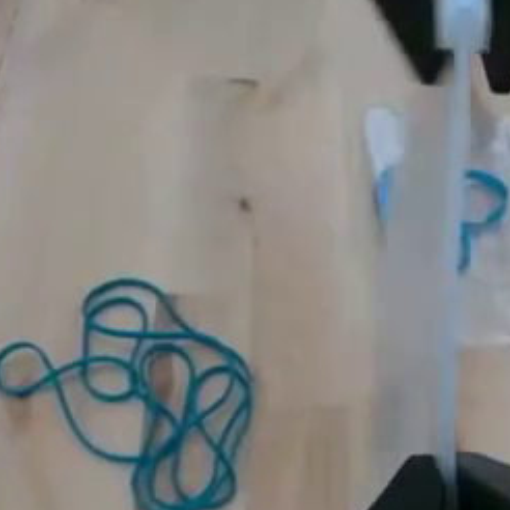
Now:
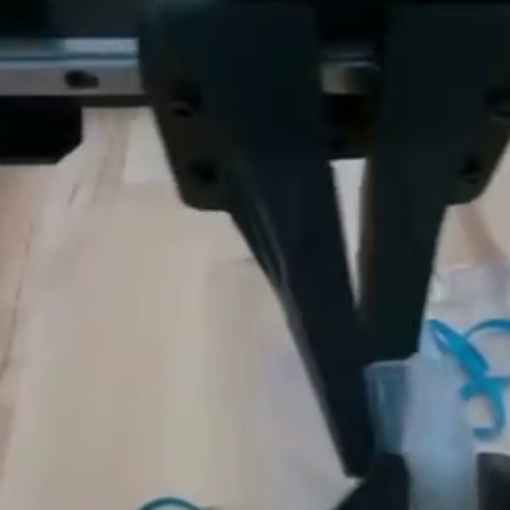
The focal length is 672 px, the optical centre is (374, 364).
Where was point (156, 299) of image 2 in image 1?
[140, 99]
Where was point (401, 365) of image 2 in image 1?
moved
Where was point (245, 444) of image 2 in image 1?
[215, 243]
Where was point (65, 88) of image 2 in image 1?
moved
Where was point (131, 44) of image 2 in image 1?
out of view
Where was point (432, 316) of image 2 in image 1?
[413, 159]
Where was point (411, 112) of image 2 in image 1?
moved
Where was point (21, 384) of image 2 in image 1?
out of view
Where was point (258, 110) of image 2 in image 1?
out of view
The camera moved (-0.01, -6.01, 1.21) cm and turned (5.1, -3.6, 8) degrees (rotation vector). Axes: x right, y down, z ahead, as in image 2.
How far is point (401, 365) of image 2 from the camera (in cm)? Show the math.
In image 1: it moved, so can't triangulate
Estimated depth ≈ 11.6 cm
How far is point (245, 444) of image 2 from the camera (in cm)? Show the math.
In image 1: (215, 243)
Lens distortion: small
With the camera's turn undone = (215, 243) rotated by (-5.1, 3.6, -8) degrees = (250, 325)
Disparity in y = 325 - 444 = -119 px
Pixels from centre = 325 - 364 = -39 px
Depth = (focal length × move down - pixels from centre × move ahead) / disparity = (672 × (-6.01) - (-39) × 1.21) / (-119) = (-4038.72 - (-47.19)) / (-119) = -3991.53 / (-119) = 33.5 cm
